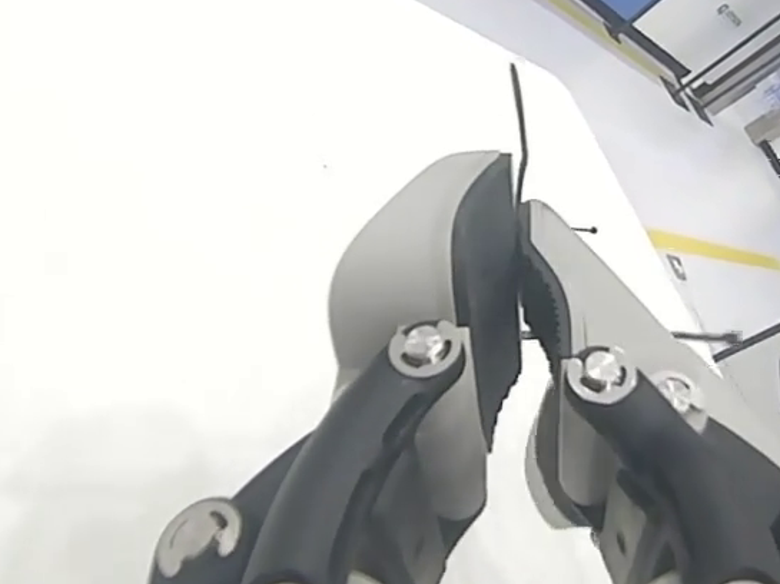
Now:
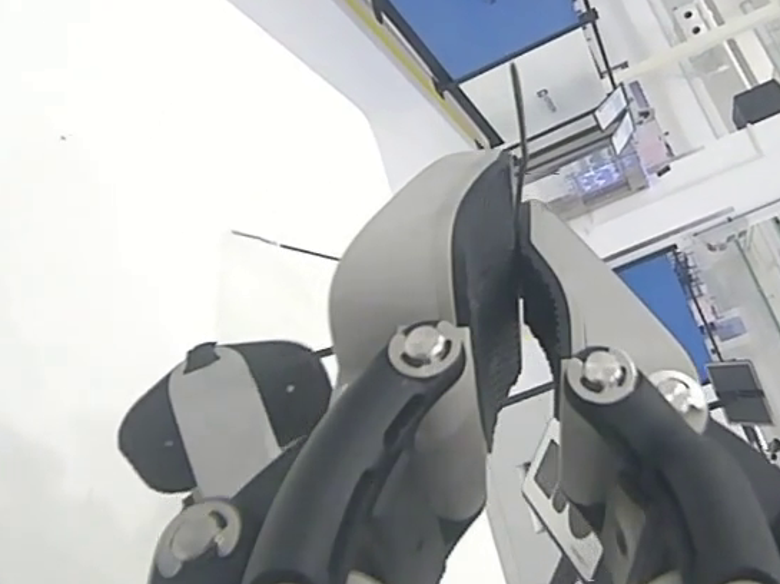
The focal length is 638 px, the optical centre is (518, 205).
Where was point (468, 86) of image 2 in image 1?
[643, 23]
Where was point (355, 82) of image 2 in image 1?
[534, 47]
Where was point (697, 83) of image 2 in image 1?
out of view
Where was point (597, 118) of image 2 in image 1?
out of view
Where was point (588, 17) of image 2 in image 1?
out of view
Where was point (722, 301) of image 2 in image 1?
out of view
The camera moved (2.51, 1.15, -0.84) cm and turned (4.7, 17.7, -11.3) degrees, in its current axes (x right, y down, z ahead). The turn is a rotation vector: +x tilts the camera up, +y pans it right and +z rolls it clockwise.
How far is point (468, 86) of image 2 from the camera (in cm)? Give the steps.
Match in image 1: (643, 23)
Lens distortion: small
With the camera's turn undone = (643, 23) rotated by (-4.7, -17.7, 11.3) degrees = (472, 89)
Shift in x = 472 − 468 = 4 px, too small to triangulate
Depth by eye ≈ 353.3 cm
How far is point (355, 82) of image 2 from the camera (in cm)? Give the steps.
Match in image 1: (534, 47)
Lens distortion: small
With the camera's turn undone = (534, 47) rotated by (-4.7, -17.7, 11.3) degrees = (361, 84)
Shift in x = 361 − 355 = 6 px, too small to triangulate
Depth by eye ≈ 246.2 cm
